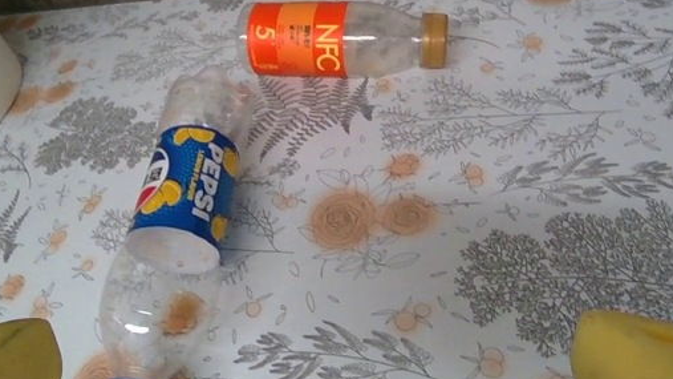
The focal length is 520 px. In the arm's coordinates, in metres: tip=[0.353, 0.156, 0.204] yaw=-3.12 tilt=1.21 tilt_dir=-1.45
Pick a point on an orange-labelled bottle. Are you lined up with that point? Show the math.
Orange-labelled bottle: at (337, 39)
Spot straight below the gripper: below the image
Offset right in the image ~ -0.010 m
Offset up in the image ~ 0.273 m
Image right, in the arm's axes = (cos(yaw), sin(yaw)) = (cos(-3.12), sin(-3.12)) = (-1.000, -0.022)
Image up, in the arm's axes = (-sin(yaw), cos(yaw)) = (0.022, -1.000)
Move = offset right * image right + offset up * image up = -0.010 * (-1.000, -0.022) + 0.273 * (0.022, -1.000) = (0.016, -0.273) m
Target = tip + move = (0.353, 0.156) + (0.016, -0.273) = (0.369, -0.117) m
Distance to move = sqrt(0.016**2 + (-0.273)**2) = 0.273 m
Lined up (within 0.02 m)? 0.273 >= 0.02, so no
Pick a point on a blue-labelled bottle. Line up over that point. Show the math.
Blue-labelled bottle: at (183, 209)
Spot straight below the gripper: below the image
Offset right in the image ~ -0.107 m
Offset up in the image ~ 0.138 m
Image right, in the arm's axes = (cos(yaw), sin(yaw)) = (cos(-3.12), sin(-3.12)) = (-1.000, -0.022)
Image up, in the arm's axes = (-sin(yaw), cos(yaw)) = (0.022, -1.000)
Move = offset right * image right + offset up * image up = -0.107 * (-1.000, -0.022) + 0.138 * (0.022, -1.000) = (0.110, -0.136) m
Target = tip + move = (0.353, 0.156) + (0.110, -0.136) = (0.463, 0.020) m
Distance to move = sqrt(0.110**2 + (-0.136)**2) = 0.175 m
Lined up before the move (within 0.02 m)? 0.175 >= 0.02, so no
